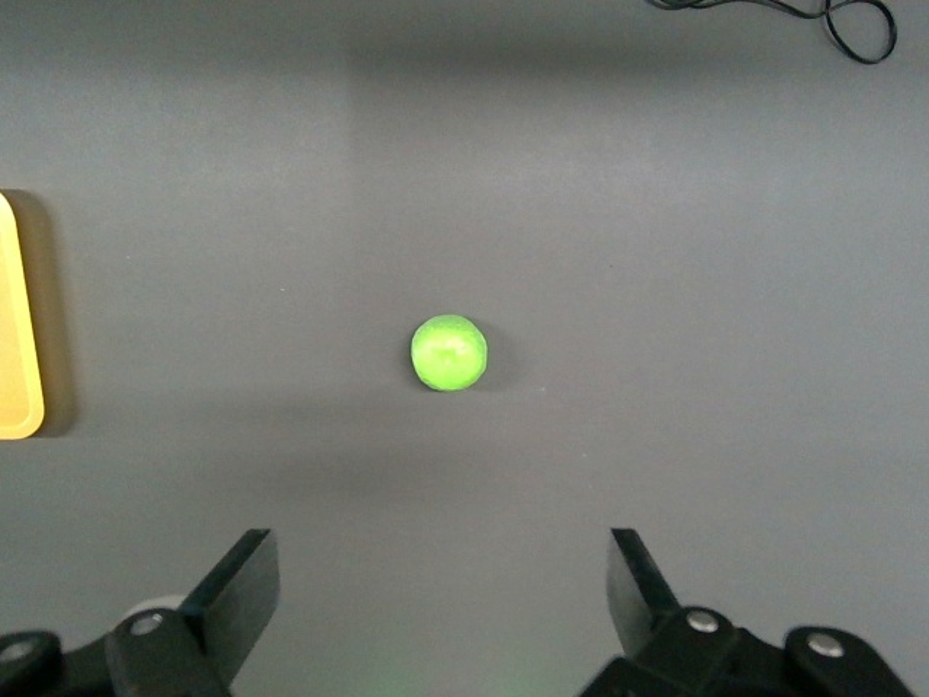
the apple at x=449, y=355 aperture needed:
7.4 cm
